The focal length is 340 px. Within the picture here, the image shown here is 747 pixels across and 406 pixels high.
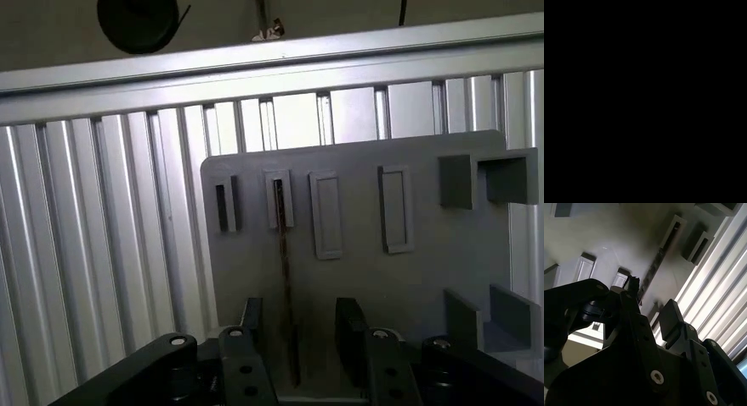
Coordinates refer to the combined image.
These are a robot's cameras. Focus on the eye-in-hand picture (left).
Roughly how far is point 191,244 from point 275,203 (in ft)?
0.239

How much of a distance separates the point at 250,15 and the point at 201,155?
36.77 inches

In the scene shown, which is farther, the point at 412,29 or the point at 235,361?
the point at 412,29

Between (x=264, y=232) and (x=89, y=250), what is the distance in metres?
0.128

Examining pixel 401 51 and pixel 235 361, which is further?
pixel 401 51

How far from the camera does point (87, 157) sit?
9.21 inches

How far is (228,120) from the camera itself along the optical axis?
0.230 m

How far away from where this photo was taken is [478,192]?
225 mm

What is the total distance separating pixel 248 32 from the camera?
1.001 meters

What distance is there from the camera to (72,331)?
0.247 meters

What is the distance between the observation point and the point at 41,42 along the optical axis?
3.345 ft

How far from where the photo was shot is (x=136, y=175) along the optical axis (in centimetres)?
23.5

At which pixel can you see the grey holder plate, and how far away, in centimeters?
(357, 288), 23.2 centimeters

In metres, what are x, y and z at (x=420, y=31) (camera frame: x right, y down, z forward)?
(0.099, -0.118, 0.222)

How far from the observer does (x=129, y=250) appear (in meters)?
0.240

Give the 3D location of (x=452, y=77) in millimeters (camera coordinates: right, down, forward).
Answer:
(122, -88, 226)

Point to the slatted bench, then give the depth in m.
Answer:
[102, 254], 0.240 m

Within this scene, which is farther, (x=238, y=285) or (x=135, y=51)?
(x=135, y=51)

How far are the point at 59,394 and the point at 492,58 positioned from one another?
393 millimetres
